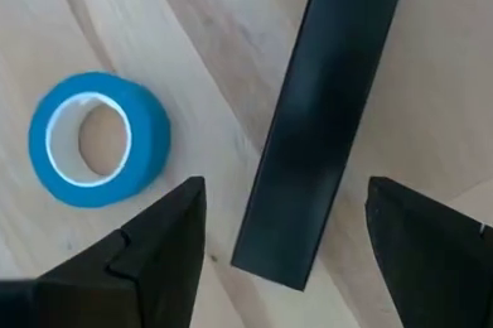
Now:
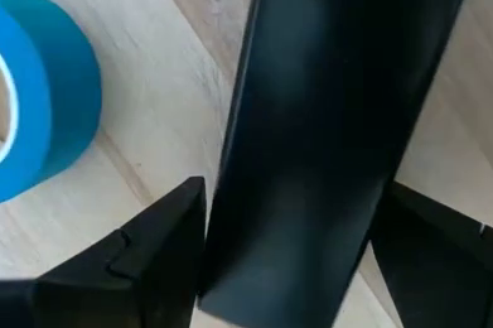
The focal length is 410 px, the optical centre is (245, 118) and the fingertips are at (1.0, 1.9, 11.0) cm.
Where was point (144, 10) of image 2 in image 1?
[204, 99]
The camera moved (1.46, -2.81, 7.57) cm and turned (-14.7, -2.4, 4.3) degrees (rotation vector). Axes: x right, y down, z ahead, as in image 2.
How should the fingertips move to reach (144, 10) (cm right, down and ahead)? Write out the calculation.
In image 1: (204, 99)
Lens distortion: small
With the camera's turn undone = (204, 99) rotated by (14.7, 2.4, -4.3) degrees = (214, -7)
Parallax in x = 214 - 144 = 70 px
Pixels from centre = 214 - 245 = -31 px
Depth = (focal length · move right - pixels from centre · move ahead) / parallax = (410 · 1.46 - (-31) · 7.57) / 70 = (598.6 - (-234.67)) / 70 = 833.27 / 70 = 11.9 cm
Right of the camera = (x - centre x) · depth / focal length = (144 - 245) · 11.9 / 410 = -2.9 cm
Down from the camera = (y - centre y) · depth / focal length = (10 - 118) · 11.9 / 410 = -3.1 cm
From the fingertips = (right, down, depth) - fingertips = (-2.9, -3.1, 11.9) - (1.0, 1.9, 11.0) = (-3.9, -5.0, 0.9) cm
Between the fingers? no
